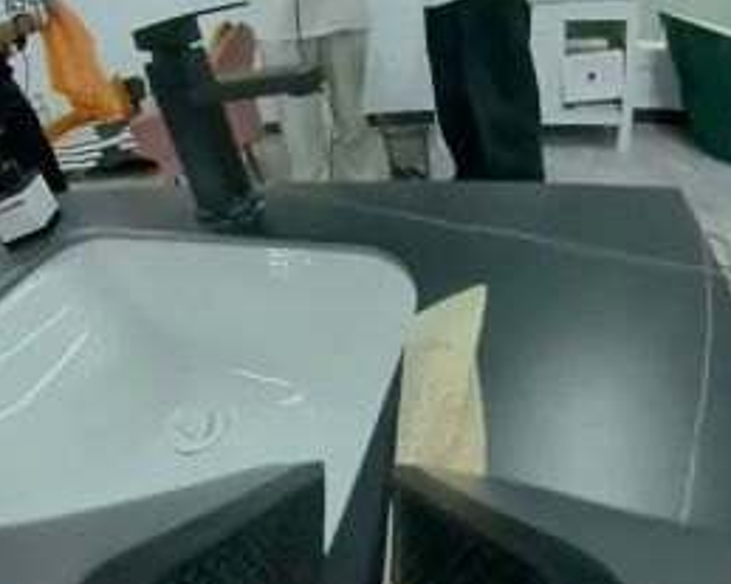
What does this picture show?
A gripper reaches over a bathroom-style counter toward a thin yellowish item beside a basin, with people standing in the background.

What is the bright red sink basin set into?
The sink basin is white, not red, and it is set into a dark countertop.

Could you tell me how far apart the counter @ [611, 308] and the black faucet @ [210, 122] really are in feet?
Roughly 1.1 feet.

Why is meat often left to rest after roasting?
Resting helps the meat hold on to its juices when it is cut.

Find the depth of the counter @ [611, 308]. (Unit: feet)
Roughly 0.7 feet.

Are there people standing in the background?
Yes, parts of people can be seen standing behind the counter.

